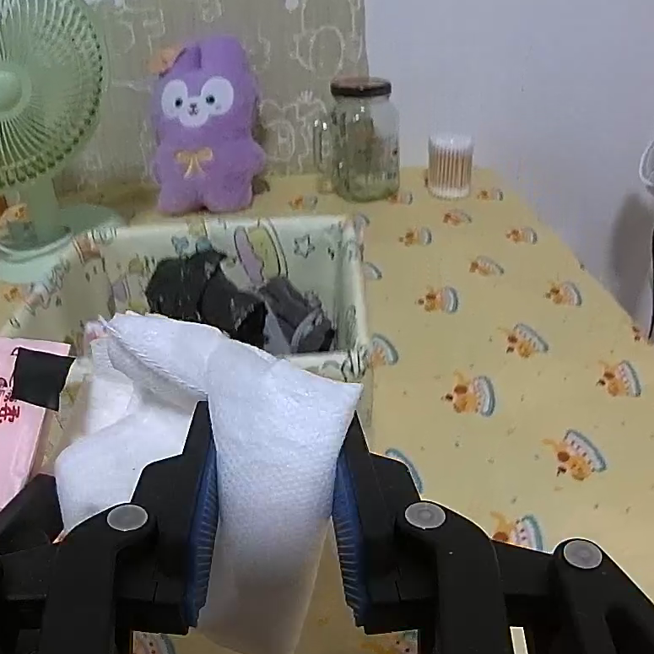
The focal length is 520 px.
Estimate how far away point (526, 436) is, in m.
0.282
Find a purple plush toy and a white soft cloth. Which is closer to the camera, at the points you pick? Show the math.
Purple plush toy: at (208, 159), depth ≈ 59.1 cm
White soft cloth: at (278, 422), depth ≈ 10.1 cm
Depths: 10.1 < 59.1
Closer to the camera: white soft cloth
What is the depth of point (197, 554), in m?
0.075
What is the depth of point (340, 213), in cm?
58.9
